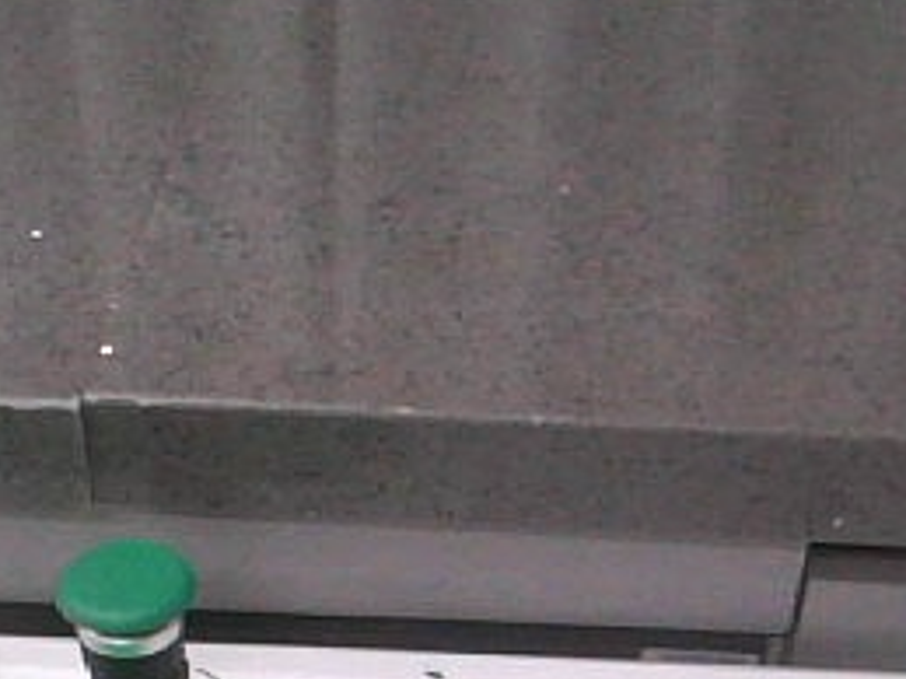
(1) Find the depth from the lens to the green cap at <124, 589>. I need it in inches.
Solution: 18.8 inches
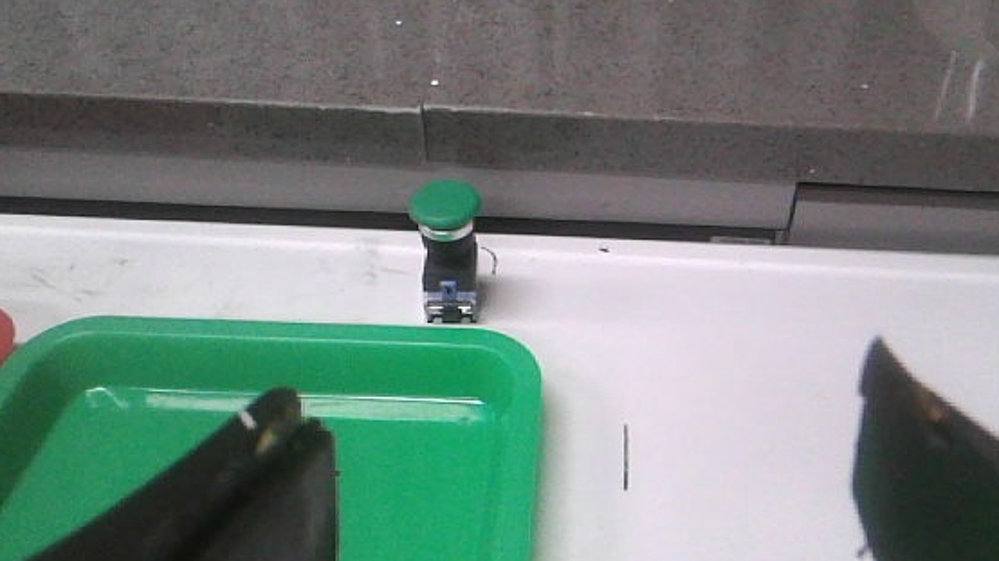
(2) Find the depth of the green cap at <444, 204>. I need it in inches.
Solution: 18.8 inches
